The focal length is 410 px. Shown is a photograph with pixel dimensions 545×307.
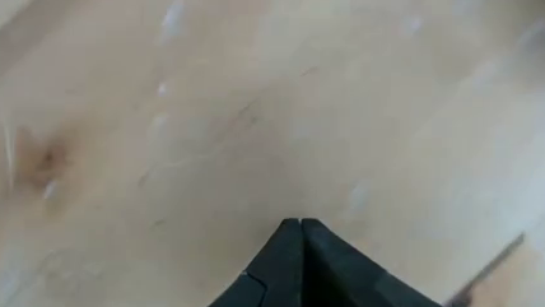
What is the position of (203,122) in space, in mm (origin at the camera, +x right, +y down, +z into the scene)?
(-18, -8, 106)

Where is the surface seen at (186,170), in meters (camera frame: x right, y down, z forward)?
(-0.022, 0.004, 0.106)

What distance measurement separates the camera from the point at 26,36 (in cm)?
10.0

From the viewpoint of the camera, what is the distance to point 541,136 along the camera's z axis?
11.6cm

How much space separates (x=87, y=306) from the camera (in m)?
0.106

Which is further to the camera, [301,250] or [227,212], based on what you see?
[227,212]

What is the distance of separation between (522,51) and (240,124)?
0.256 feet

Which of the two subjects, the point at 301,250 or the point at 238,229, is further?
the point at 238,229

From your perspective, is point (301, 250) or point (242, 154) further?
point (242, 154)

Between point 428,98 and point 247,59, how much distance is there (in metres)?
0.049

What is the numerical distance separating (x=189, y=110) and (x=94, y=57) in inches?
1.05

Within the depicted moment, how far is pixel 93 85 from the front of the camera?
102mm

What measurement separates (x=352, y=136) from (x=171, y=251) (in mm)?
57

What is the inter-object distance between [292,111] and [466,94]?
0.047 m

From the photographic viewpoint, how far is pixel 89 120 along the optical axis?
10.3cm

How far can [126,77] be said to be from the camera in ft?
0.338

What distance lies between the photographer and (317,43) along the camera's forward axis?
0.108 meters

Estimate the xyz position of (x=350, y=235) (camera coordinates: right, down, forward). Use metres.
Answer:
(0.021, 0.022, 0.112)

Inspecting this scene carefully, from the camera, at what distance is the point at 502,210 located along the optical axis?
11.6 cm

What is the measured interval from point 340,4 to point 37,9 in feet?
0.249

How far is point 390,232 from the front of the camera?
0.371 feet
